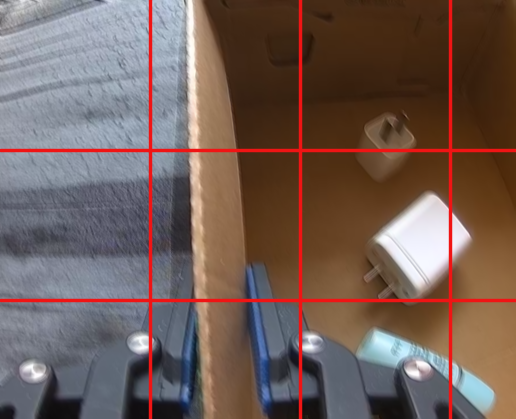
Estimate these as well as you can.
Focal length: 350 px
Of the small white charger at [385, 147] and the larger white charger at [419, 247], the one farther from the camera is the small white charger.
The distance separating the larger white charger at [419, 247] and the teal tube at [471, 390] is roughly 8 centimetres.
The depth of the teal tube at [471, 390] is 14 centimetres.
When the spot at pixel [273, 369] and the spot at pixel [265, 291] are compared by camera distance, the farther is the spot at pixel [265, 291].
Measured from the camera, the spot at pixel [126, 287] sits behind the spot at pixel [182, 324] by 10 centimetres.
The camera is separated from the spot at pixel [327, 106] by 24 centimetres.
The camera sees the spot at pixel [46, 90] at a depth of 26 centimetres.
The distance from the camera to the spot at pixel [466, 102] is 25 centimetres.
